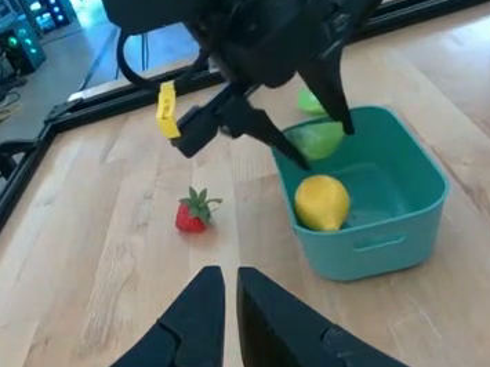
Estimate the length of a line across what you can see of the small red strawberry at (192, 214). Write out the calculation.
Physical size ≈ 4.3 cm
Endpoints: (184, 230), (206, 191)
Size in pixels = √((206 - 184)² + (230 - 191)²) = 45 px
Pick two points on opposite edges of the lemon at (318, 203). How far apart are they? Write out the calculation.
Physical size ≈ 4.1 cm
Endpoints: (294, 203), (348, 203)
Size in pixels = 348 - 294 = 54 px
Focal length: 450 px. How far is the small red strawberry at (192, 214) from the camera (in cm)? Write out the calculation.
Depth = focal length × physical size / size in pixels = 450 × 4.3 / 45 = 43.0 cm
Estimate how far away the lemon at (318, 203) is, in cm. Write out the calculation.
Depth = focal length × physical size / size in pixels = 450 × 4.1 / 54 = 34.2 cm
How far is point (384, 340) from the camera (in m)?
0.278
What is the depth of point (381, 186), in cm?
38.5
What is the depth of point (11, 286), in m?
0.459
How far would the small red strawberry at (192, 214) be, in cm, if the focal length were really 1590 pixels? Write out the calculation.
Depth = focal length × physical size / size in pixels = 1590 × 4.3 / 45 = 151.9 cm
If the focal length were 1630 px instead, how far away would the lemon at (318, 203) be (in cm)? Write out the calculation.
Depth = focal length × physical size / size in pixels = 1630 × 4.1 / 54 = 123.8 cm
